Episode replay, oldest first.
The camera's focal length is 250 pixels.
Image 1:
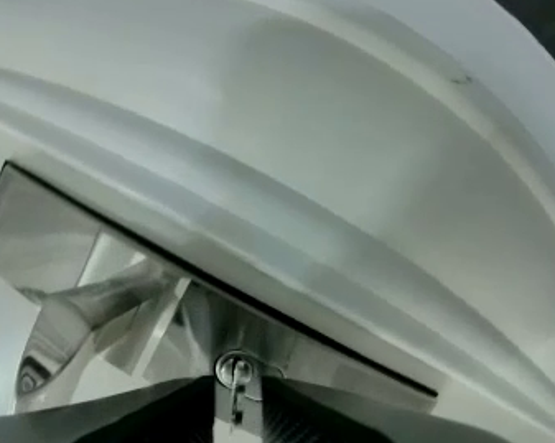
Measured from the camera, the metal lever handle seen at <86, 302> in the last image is 7 cm away.
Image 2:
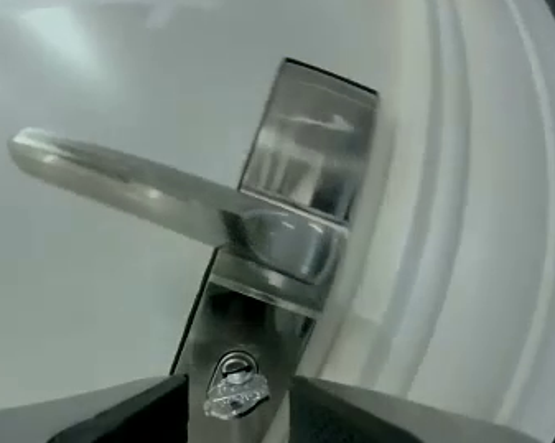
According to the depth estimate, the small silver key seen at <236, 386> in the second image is 12 cm from the camera.
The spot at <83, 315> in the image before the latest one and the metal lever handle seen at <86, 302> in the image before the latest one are 1 cm apart.
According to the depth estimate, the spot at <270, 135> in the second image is 15 cm from the camera.
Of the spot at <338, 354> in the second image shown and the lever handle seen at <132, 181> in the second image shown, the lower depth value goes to the lever handle seen at <132, 181> in the second image shown.
